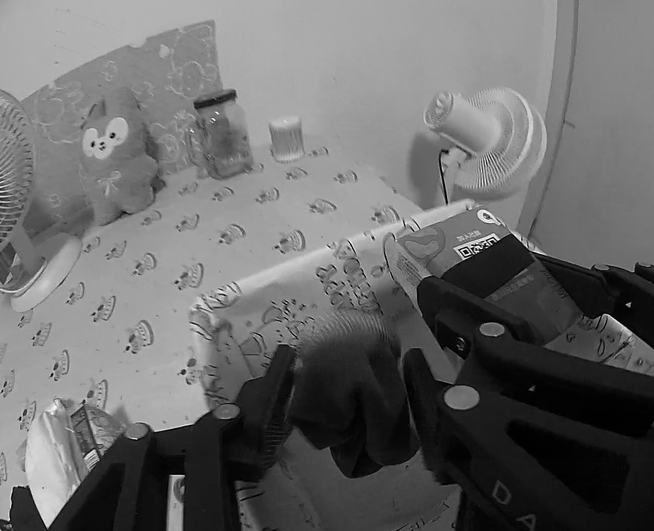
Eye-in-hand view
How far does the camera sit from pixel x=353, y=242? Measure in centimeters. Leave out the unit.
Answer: 17.4
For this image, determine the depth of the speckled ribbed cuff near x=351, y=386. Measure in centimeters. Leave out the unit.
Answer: 7.8
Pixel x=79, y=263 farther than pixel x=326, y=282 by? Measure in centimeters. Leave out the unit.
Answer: 18.6
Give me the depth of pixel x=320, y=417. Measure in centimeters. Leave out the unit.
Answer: 7.7
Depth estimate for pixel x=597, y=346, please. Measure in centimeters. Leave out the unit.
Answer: 12.3
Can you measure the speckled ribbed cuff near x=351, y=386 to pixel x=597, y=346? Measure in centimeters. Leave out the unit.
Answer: 15.4
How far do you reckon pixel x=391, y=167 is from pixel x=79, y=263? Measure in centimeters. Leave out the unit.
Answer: 71.9
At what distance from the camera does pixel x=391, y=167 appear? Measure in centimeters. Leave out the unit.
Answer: 76.7
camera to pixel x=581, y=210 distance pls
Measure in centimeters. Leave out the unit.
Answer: 81.5
